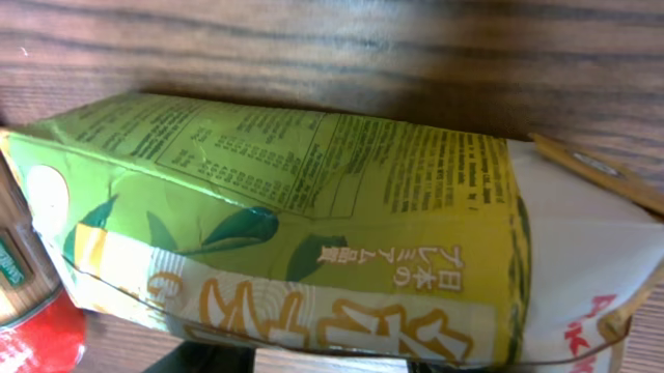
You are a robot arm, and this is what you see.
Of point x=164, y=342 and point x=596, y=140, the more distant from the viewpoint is point x=164, y=342.
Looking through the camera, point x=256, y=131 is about 79 millimeters away.
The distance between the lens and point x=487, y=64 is 78 millimeters.
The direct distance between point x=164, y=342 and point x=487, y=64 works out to 216 millimeters.
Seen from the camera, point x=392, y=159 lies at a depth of 74 millimeters.
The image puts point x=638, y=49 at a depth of 70 millimeters.
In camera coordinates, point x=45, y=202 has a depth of 71 millimeters.
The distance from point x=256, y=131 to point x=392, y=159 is 32 millimeters.
